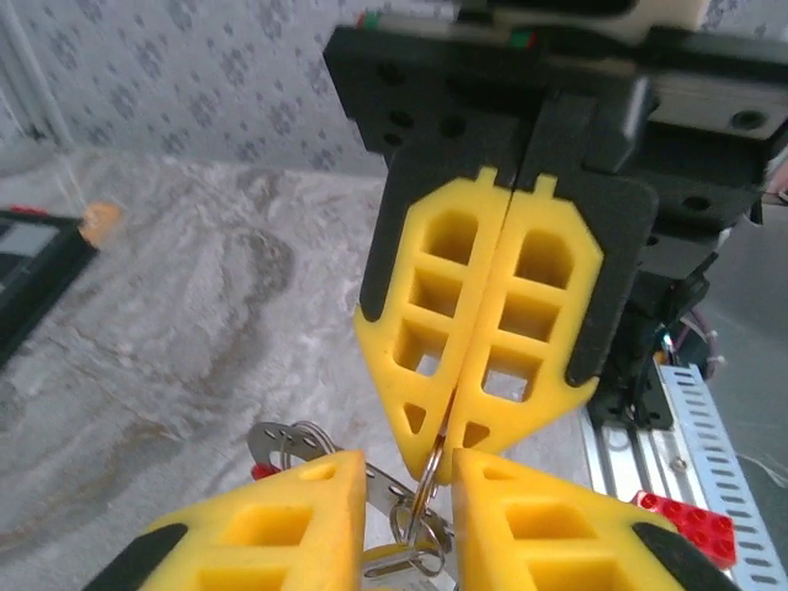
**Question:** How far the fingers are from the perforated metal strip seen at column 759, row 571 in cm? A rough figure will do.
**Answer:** The Euclidean distance from the gripper fingertips to the perforated metal strip is 39 centimeters.

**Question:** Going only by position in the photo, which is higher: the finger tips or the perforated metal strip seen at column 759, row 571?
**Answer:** The finger tips are higher in the photo.

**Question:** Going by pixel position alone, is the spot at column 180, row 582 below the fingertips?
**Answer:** Yes.

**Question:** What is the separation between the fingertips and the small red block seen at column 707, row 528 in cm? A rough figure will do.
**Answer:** The distance from the fingertips to the small red block seen at column 707, row 528 is 35 centimeters.

